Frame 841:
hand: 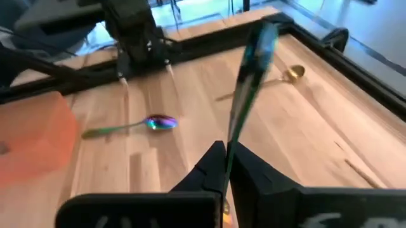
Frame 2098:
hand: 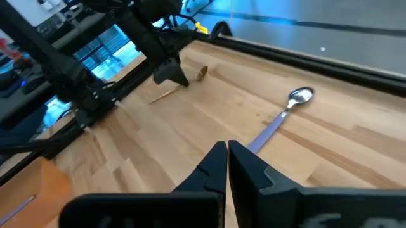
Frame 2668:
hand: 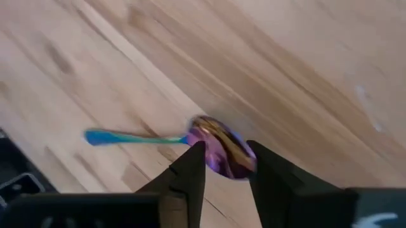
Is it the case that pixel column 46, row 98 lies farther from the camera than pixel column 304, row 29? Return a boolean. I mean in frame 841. false
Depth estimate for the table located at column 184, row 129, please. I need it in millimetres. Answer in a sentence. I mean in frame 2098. The camera sees the table located at column 184, row 129 at a depth of 427 millimeters.
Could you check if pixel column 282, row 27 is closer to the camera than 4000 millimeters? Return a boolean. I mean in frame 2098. true
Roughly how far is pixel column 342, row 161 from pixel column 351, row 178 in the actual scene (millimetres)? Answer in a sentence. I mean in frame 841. Taking depth into account, pixel column 342, row 161 and pixel column 351, row 178 are 24 millimeters apart.
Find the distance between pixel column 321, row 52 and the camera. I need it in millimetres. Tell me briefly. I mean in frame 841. The depth of pixel column 321, row 52 is 431 millimeters.
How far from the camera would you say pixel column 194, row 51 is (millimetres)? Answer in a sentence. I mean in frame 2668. The distance from the camera to pixel column 194, row 51 is 107 millimeters.
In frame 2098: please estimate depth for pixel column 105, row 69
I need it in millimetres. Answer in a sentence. Pixel column 105, row 69 appears at a camera distance of 2896 millimeters.
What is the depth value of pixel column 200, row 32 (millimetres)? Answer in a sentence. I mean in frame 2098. The camera is separated from pixel column 200, row 32 by 652 millimeters.
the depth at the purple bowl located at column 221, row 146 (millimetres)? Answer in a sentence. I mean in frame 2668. From the lens, the purple bowl located at column 221, row 146 is about 101 millimeters away.
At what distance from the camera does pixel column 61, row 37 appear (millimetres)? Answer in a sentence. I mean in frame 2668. The picture puts pixel column 61, row 37 at a depth of 159 millimeters.
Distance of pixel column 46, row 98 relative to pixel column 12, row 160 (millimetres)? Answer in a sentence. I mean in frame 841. A straight line from pixel column 12, row 160 to pixel column 46, row 98 would be 113 millimeters long.
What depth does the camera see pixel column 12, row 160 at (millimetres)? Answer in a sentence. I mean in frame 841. Relative to the camera, pixel column 12, row 160 sits at a depth of 290 millimeters.
